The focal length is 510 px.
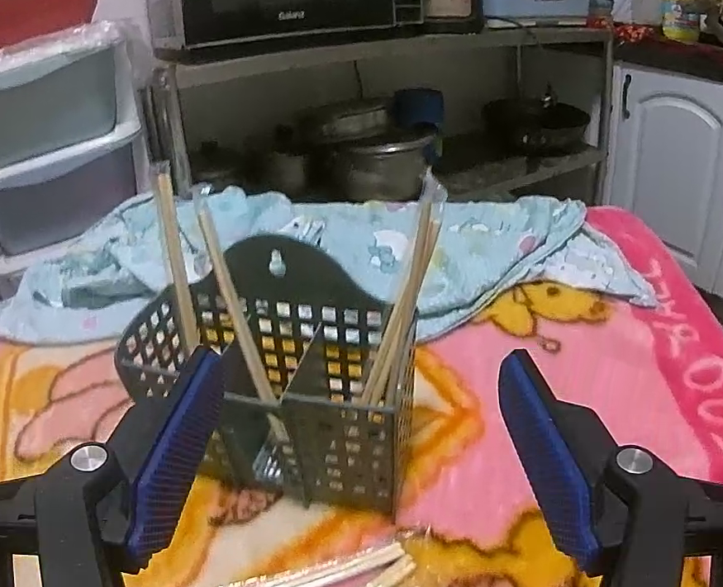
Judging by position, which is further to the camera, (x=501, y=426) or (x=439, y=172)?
(x=439, y=172)

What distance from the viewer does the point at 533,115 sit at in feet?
4.30

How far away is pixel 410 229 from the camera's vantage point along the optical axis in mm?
630

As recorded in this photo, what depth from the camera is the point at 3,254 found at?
74.3 centimetres

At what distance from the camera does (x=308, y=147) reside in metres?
1.09

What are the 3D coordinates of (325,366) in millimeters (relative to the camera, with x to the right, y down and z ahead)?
(-23, 48, 335)

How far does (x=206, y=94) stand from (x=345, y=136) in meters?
0.35

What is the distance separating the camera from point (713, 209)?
1.11 m

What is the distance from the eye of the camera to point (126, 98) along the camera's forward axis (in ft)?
2.43

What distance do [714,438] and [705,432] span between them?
10 mm

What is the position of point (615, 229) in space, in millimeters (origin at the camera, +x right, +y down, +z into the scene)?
(336, -78, 609)

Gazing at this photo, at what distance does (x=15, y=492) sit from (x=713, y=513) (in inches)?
4.76

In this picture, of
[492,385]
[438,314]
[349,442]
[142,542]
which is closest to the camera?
[142,542]

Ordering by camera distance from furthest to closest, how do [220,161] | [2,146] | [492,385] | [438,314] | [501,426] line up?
1. [220,161]
2. [2,146]
3. [438,314]
4. [492,385]
5. [501,426]

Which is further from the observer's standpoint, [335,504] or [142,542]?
[335,504]

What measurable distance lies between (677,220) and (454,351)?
1156 millimetres

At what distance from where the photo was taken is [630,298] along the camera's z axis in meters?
0.48

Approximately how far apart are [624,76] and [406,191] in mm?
771

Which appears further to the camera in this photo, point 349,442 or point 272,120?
point 272,120

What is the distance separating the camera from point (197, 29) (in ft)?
2.26

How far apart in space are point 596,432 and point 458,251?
1.530 feet

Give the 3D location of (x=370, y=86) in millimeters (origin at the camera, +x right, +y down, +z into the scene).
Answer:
(25, -550, 1275)

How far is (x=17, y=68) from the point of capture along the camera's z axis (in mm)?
565
